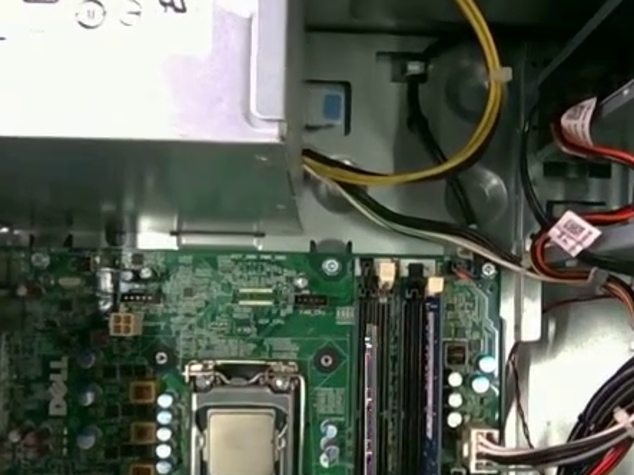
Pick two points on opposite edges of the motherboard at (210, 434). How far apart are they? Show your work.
Real size ≈ 22.0 cm
Edges: (4, 440), (496, 427)
Size in pixels = √((496 − 4)² + (440 − 427)²) = 492 px
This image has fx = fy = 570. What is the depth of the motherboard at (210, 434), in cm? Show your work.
Depth = focal length × real size ÷ size in pixels = 570 × 22.0 ÷ 492 = 25.5 cm
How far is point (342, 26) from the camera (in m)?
0.269
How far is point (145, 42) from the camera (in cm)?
11.9
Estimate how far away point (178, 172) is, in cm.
14.8
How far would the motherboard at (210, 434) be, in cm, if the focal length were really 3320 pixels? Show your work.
Depth = focal length × real size ÷ size in pixels = 3320 × 22.0 ÷ 492 = 148.5 cm
